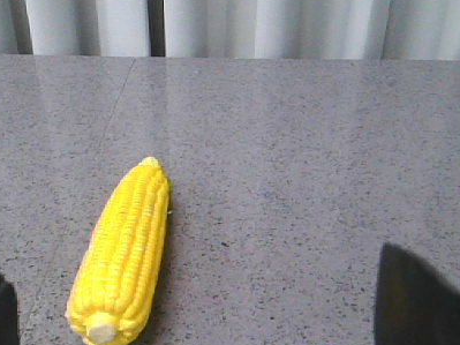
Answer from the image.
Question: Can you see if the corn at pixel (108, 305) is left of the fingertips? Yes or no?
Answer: Yes.

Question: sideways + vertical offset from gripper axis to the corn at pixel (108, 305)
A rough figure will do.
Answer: 0.05 m to the left / 0.12 m down.

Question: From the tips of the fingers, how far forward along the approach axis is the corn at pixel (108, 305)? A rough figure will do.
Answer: Approximately 0.17 m.

